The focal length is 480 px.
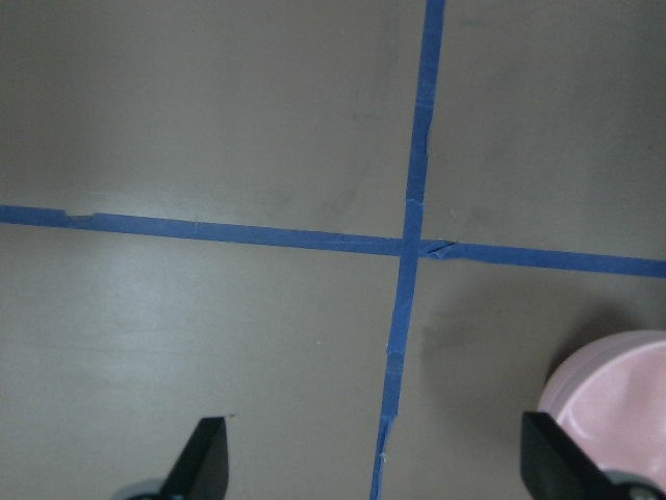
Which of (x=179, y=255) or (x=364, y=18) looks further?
(x=179, y=255)

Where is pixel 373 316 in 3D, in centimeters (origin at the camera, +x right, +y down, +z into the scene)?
(2.2, 3.6, 27.2)

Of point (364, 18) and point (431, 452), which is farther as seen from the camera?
point (431, 452)

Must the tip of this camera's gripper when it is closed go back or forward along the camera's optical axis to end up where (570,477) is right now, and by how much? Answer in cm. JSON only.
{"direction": "back", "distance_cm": 4.6}

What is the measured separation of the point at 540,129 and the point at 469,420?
0.168 m

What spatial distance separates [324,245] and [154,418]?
0.143m

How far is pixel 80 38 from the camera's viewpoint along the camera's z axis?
244 millimetres

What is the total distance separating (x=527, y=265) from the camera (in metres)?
0.266

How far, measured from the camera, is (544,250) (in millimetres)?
265

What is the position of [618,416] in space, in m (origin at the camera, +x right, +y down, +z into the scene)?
(0.164, 0.095, 0.278)

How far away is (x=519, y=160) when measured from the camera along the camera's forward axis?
25.6 cm

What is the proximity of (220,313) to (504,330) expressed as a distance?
16.0 cm

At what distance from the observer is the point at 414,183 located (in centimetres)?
25.8

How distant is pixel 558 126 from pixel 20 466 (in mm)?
365

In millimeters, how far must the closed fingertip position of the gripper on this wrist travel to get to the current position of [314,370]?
120

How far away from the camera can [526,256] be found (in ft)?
0.871

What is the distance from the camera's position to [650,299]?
27.0cm

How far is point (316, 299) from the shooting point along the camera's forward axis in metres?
0.270

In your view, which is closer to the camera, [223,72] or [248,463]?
[223,72]

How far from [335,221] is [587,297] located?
147mm

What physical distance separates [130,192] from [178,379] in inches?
4.29

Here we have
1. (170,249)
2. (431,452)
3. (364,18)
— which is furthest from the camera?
(431,452)

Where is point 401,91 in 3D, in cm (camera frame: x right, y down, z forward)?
(3.4, -8.3, 25.0)

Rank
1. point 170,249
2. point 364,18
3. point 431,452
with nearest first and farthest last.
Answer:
1. point 364,18
2. point 170,249
3. point 431,452

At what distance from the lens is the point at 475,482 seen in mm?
292

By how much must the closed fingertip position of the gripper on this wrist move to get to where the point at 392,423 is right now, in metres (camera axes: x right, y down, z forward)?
(0.022, 0.043, 0.124)

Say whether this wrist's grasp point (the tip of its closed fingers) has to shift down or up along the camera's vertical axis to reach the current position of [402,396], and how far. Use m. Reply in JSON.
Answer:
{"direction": "down", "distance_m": 0.026}
